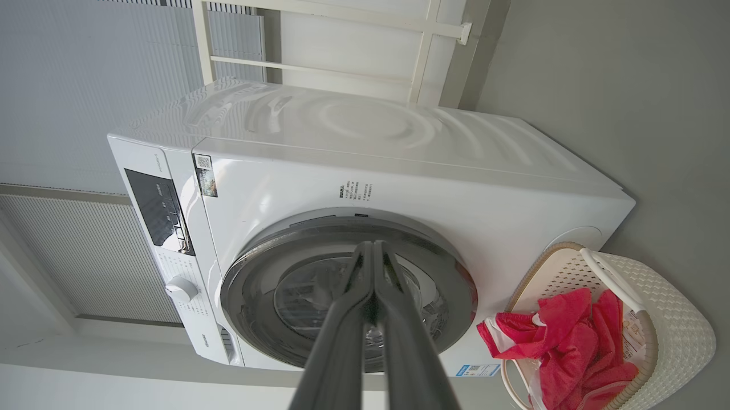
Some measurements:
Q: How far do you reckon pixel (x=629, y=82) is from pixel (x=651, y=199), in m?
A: 0.23 m.
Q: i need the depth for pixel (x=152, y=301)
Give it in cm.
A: 194 cm.
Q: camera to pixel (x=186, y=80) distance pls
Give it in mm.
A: 1216 mm.
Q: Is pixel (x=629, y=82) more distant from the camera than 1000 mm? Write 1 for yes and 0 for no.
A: 0
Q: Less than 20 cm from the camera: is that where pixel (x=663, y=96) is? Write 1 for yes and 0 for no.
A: 0
